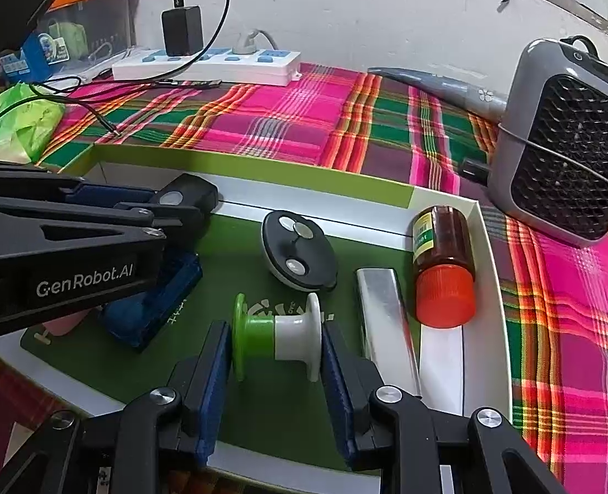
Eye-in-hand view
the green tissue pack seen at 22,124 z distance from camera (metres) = 0.220
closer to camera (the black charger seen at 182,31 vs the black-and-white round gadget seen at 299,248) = black-and-white round gadget
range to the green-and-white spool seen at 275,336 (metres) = 0.114
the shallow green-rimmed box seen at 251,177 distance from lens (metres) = 0.183
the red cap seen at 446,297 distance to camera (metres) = 0.134
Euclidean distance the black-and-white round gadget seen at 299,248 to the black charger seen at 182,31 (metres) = 0.356
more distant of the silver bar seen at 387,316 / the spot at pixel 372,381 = silver bar seen at 387,316
